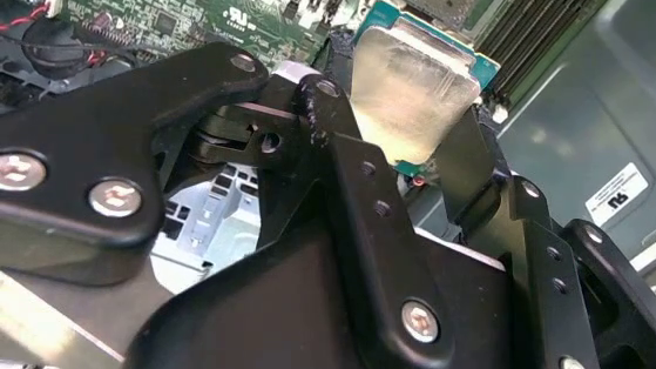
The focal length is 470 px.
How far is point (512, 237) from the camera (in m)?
0.098
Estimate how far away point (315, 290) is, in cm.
6.7
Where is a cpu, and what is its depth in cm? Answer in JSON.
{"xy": [417, 85], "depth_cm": 14.5}
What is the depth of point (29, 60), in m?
0.276
